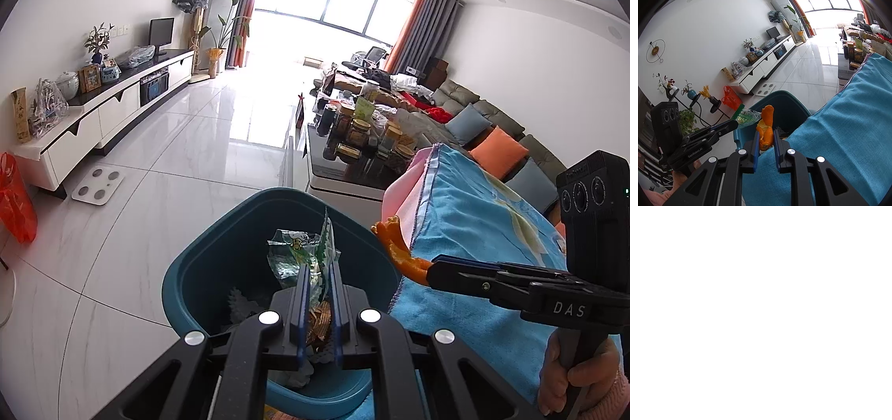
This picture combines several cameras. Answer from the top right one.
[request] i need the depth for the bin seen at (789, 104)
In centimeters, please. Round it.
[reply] The bin seen at (789, 104) is at a depth of 26 centimeters.
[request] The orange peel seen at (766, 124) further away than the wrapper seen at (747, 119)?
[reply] no
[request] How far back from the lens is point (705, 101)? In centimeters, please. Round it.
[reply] The estimated depth of point (705, 101) from the camera is 131 centimeters.
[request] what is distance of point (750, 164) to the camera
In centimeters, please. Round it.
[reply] From the lens, point (750, 164) is about 6 centimeters away.
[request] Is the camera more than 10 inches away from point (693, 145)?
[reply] no
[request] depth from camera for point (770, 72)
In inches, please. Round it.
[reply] The depth of point (770, 72) is 68 inches.
